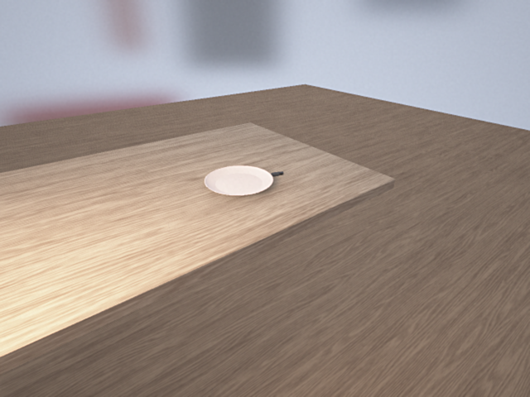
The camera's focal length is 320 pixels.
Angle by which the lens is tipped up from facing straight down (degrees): 61°
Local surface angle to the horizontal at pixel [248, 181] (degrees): 0°
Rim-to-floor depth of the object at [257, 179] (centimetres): 1.0cm
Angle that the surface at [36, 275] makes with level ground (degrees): 0°
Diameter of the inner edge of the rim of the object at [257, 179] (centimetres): 15.9cm
